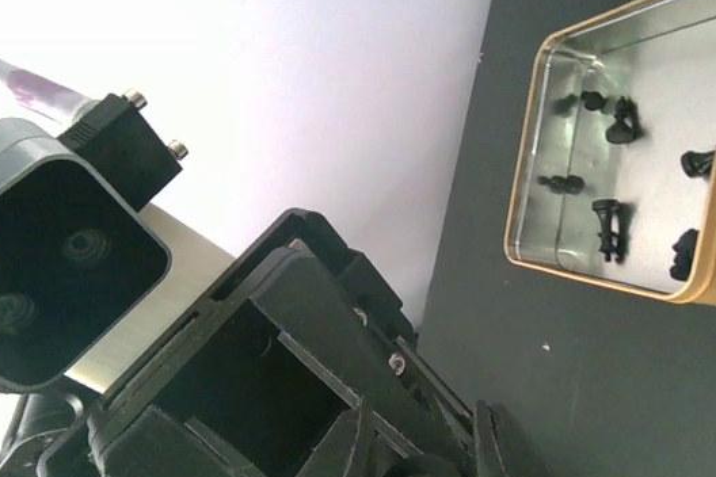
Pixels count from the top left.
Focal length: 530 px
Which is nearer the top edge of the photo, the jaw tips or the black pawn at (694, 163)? the black pawn at (694, 163)
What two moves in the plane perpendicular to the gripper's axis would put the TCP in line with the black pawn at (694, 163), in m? 0.173 to the right, 0.024 down
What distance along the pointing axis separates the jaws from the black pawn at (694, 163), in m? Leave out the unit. 0.254
